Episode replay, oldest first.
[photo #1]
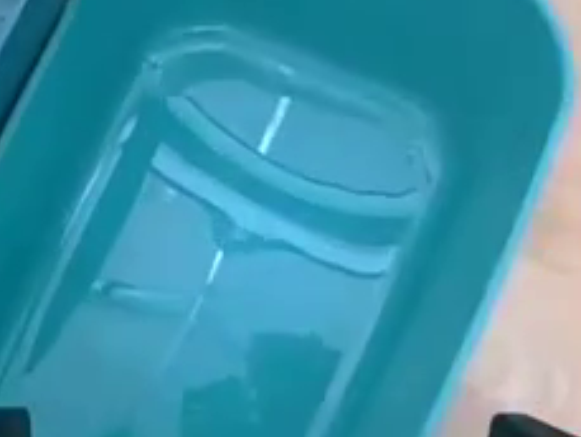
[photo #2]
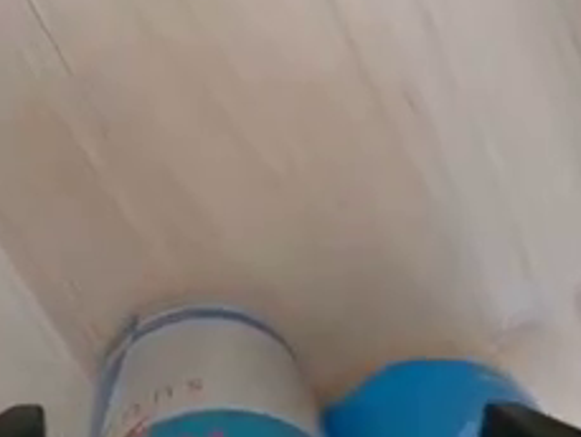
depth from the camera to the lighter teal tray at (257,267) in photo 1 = 28.0 cm
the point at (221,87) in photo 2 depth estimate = 19.0 cm
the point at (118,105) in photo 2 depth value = 18.8 cm
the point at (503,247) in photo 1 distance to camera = 20.8 cm
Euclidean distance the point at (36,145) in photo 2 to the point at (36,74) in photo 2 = 1.6 cm
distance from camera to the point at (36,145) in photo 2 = 18.7 cm
